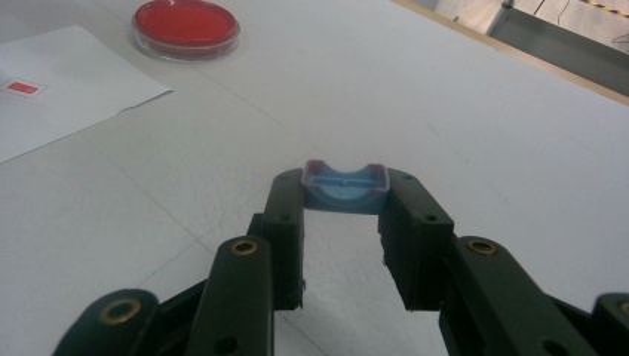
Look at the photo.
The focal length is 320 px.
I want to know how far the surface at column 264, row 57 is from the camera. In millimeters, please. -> Approx. 263 millimeters.
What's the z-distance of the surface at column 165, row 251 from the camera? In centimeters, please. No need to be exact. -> Approx. 14 centimeters.
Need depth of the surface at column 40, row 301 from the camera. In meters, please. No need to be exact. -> Approx. 0.12 meters.
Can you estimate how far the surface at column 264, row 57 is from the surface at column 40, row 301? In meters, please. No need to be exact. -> Approx. 0.21 meters.
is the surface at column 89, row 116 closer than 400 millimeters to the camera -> Yes.
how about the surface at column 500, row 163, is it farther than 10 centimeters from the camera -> Yes.
